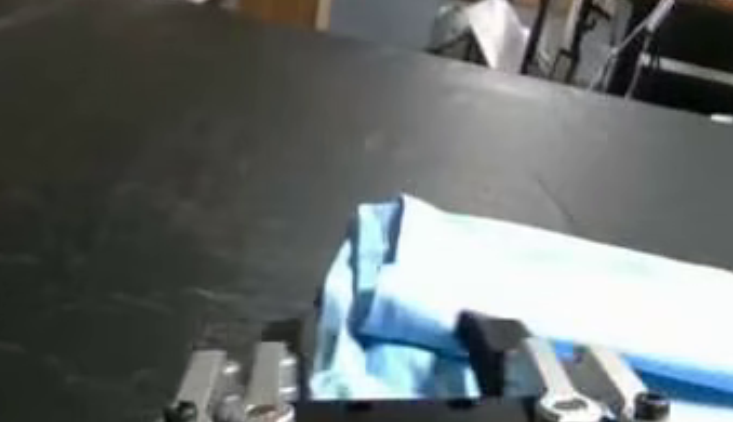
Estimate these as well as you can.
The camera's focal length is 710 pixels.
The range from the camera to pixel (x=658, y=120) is 55.5 cm.
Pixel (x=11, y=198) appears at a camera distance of 26.0 cm.
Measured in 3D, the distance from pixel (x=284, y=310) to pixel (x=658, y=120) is 42.2 cm.
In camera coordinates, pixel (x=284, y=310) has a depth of 23.7 cm.
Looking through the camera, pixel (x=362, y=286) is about 24.5 cm away.
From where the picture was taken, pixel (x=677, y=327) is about 25.0 cm away.
